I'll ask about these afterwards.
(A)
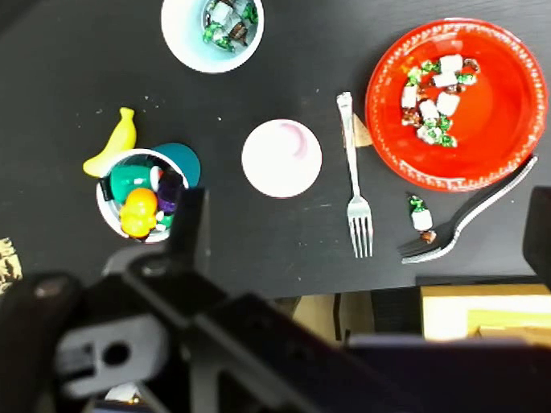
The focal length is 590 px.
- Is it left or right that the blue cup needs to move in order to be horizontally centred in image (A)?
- right
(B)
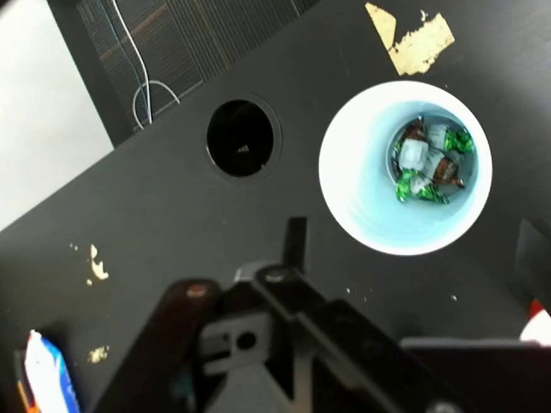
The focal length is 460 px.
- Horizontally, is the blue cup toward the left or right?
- right
